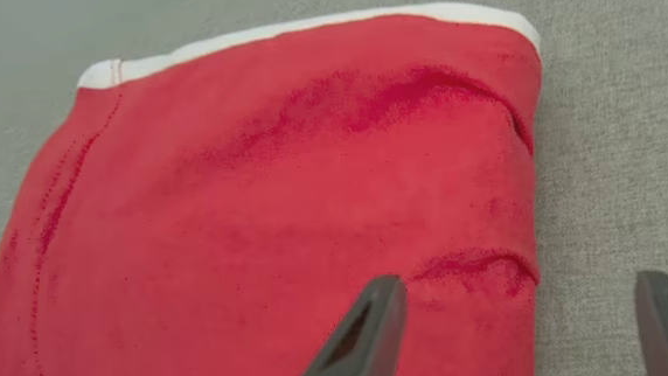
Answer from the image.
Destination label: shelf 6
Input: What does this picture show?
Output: It shows a close-up of a piece of red fabric with a white edge on a grey surface, with two gripper fingers at the bottom of the view.
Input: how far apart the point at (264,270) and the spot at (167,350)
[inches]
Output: 1.4 in.
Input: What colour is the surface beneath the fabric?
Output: Grey
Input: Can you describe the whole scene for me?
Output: A red piece of fabric with a white band along its top edge lies on a grey, woven-looking surface. There are a few creases on its right side and a seam towards the left. The dark tips of a gripper poke into view at the bottom and right.
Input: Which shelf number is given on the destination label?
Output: Shelf 6
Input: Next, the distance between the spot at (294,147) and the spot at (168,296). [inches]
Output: 2.1 in.
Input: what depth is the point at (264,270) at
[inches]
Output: 6.5 in.
